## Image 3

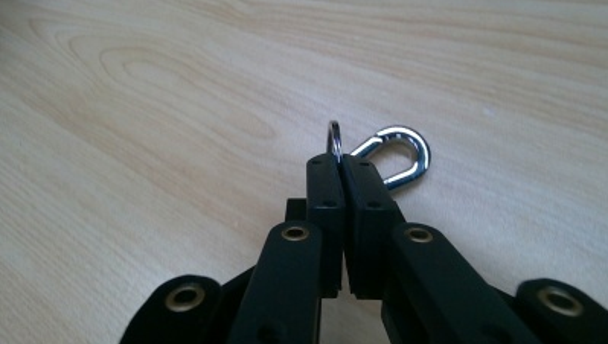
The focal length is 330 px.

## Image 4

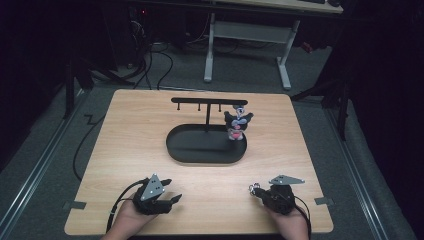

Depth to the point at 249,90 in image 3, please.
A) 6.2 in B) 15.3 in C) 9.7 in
A) 6.2 in
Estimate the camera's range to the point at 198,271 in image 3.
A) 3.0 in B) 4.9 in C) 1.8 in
B) 4.9 in
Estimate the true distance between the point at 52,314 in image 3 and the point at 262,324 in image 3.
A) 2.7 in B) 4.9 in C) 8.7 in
B) 4.9 in
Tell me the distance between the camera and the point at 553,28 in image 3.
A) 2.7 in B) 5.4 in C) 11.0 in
B) 5.4 in
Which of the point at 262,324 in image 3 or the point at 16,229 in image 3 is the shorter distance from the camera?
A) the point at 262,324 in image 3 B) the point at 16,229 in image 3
A) the point at 262,324 in image 3
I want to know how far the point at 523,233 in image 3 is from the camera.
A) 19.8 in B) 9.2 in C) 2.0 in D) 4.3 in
D) 4.3 in
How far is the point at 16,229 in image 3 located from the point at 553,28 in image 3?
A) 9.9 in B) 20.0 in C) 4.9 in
A) 9.9 in
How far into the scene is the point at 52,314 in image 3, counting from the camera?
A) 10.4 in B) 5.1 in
B) 5.1 in
